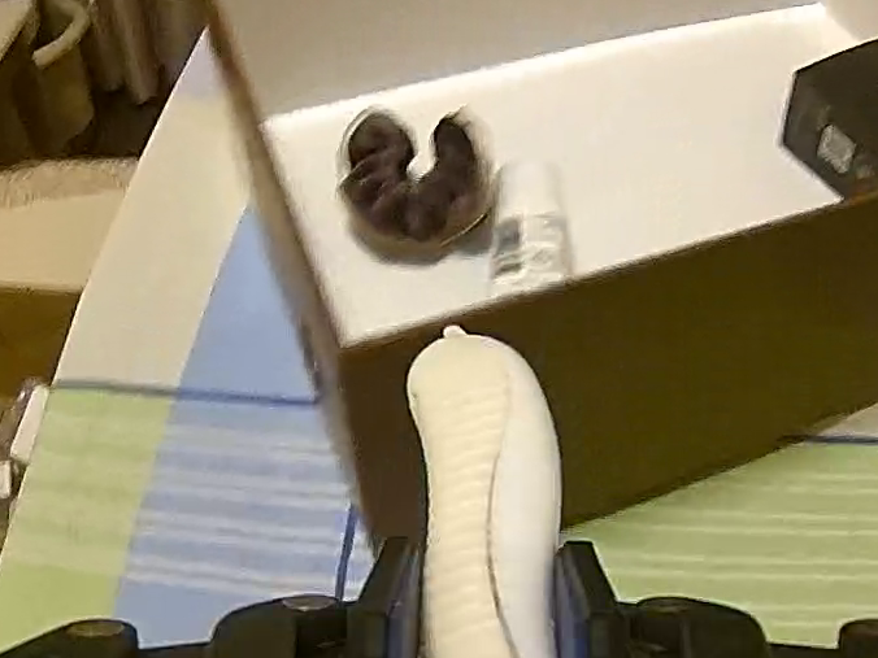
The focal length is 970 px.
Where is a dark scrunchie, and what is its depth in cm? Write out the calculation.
Position in the image: (418, 186)
Opposite edges: (341, 183), (491, 188)
Apparent span = √((491 − 341)² + (188 − 183)²) = 150 px
Physical span ≈ 5.7 cm
Distance from the camera = focal length × physical span / apparent span = 970 × 5.7 / 150 = 36.9 cm
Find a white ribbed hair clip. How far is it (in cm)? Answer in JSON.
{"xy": [490, 510], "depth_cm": 14.0}
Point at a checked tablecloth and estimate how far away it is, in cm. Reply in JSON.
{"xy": [827, 536], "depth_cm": 30.5}
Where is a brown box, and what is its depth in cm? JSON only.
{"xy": [763, 380], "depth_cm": 28.4}
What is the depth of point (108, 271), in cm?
37.7
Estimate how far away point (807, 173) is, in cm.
41.5
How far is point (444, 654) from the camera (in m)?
0.126
